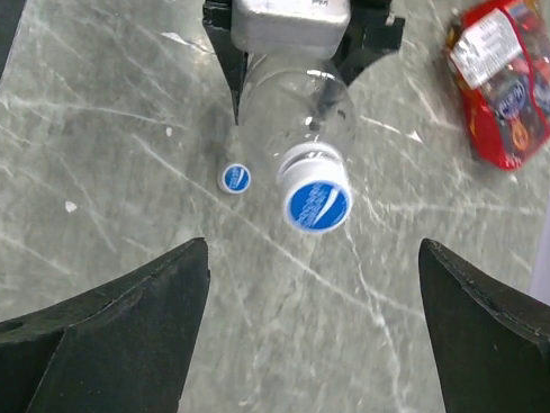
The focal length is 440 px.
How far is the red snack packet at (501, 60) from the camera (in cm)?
55.5
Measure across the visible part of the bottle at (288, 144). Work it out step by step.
Real size: about 5.5 cm
Opposite edges: (243, 144), (352, 144)
Apparent size = 352 - 243 = 109 px
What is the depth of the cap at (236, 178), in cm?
41.2
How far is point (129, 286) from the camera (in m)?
0.100
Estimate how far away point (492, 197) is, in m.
0.631
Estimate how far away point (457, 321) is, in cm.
10.4
